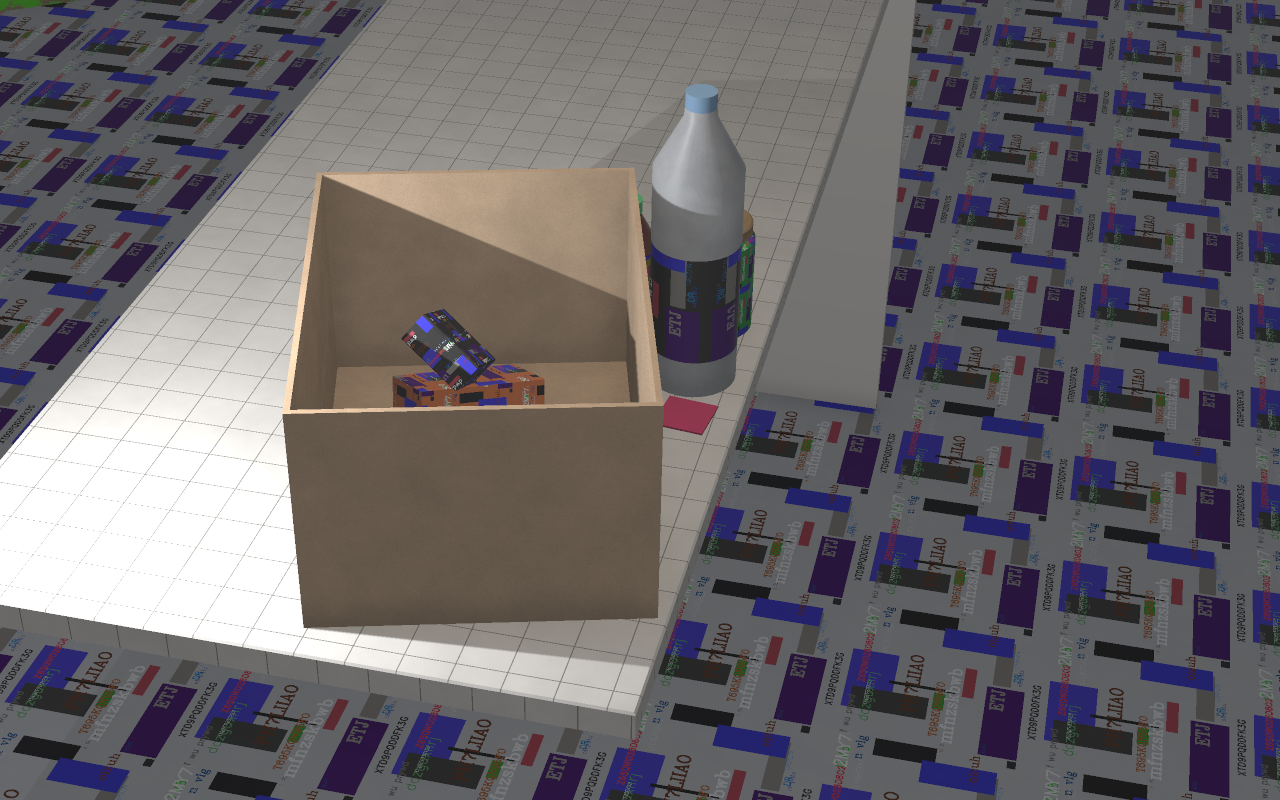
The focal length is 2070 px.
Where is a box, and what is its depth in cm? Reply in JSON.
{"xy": [448, 349], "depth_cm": 180.4}
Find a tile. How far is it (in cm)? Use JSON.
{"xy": [687, 415], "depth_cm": 201.7}
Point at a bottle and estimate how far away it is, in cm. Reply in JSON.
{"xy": [697, 250], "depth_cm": 195.2}
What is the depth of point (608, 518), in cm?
170.6
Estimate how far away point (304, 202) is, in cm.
235.9
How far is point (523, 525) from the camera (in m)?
1.704
